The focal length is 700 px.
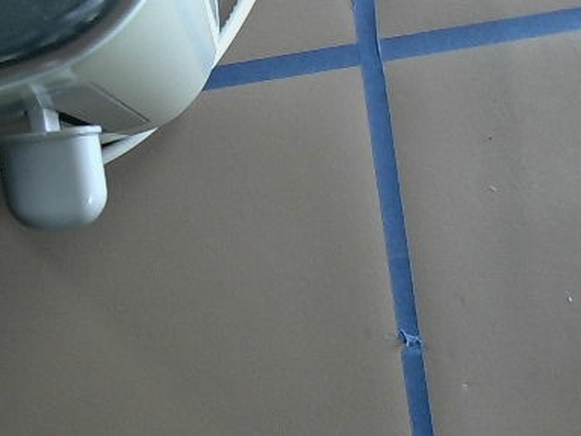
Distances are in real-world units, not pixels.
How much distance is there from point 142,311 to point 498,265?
0.169 metres

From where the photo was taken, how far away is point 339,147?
32.9 cm

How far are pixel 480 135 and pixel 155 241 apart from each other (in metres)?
0.158

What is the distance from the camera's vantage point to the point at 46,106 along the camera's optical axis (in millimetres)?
186

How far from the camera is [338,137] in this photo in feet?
1.077

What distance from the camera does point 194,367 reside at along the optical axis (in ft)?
1.079

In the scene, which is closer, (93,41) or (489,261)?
(93,41)

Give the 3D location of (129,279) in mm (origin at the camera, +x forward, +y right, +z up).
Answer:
(326, -76, -29)

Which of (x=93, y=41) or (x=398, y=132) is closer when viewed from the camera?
(x=93, y=41)

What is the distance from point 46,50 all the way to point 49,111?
4.5 centimetres

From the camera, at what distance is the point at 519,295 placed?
33.5 cm

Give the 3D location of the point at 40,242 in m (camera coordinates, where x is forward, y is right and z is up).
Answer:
(0.323, -0.117, -0.012)

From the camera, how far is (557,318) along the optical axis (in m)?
0.336

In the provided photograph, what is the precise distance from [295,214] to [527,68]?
0.124 meters

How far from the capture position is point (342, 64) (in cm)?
32.7

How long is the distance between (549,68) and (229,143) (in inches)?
5.91

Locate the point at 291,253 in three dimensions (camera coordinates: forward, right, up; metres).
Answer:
(0.329, 0.000, -0.017)

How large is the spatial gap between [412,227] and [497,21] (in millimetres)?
100

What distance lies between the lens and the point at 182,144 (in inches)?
12.80

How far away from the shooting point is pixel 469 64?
330 mm
